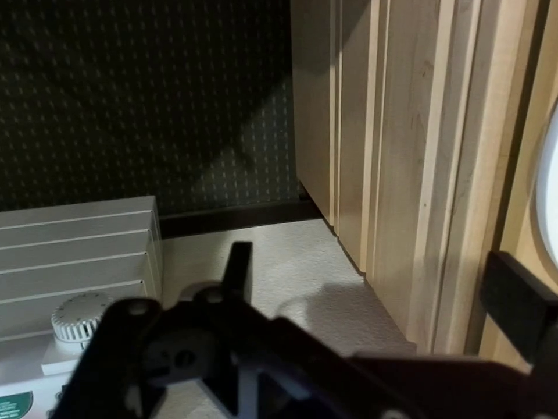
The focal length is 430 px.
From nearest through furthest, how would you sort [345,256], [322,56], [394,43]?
[394,43], [322,56], [345,256]

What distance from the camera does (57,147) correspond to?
3.059ft

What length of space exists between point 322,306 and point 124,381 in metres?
0.670

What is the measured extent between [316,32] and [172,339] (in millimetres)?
640

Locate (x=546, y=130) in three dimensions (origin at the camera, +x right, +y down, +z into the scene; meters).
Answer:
(0.170, -0.050, 0.265)

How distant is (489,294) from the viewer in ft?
0.507

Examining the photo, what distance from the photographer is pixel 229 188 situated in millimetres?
1039

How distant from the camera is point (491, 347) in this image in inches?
13.50

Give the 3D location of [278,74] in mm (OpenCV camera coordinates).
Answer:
(0, -300, 947)

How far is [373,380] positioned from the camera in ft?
0.250

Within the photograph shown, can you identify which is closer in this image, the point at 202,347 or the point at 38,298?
the point at 202,347

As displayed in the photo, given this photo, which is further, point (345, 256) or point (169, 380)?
point (345, 256)

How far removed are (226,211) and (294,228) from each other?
17.4 centimetres

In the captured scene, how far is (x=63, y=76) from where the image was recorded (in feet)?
2.879

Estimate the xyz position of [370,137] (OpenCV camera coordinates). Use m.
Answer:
(0.108, -0.086, 0.501)

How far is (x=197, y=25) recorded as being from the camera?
34.66 inches

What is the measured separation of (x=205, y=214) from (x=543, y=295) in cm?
94.4

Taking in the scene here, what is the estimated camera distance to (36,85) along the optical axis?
87.6 cm

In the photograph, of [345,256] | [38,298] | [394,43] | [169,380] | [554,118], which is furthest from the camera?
[345,256]

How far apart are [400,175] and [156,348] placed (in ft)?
1.186

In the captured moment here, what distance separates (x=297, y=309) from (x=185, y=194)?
445 mm

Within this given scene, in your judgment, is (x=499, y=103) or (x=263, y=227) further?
(x=263, y=227)

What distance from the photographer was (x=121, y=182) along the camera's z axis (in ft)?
3.243
